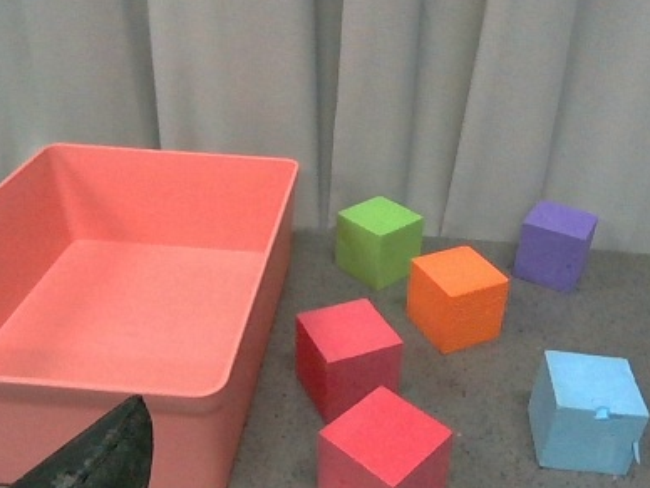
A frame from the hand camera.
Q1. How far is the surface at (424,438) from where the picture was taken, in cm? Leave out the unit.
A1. 38.8

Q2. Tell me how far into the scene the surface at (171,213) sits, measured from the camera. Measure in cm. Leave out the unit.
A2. 67.5

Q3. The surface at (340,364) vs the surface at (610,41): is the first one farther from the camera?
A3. No

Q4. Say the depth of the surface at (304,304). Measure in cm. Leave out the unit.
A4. 61.2

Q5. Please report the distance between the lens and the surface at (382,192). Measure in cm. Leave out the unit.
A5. 71.8

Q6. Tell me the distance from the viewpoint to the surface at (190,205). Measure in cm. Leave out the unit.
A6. 66.9

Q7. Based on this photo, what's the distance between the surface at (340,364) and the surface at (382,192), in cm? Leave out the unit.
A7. 30.3

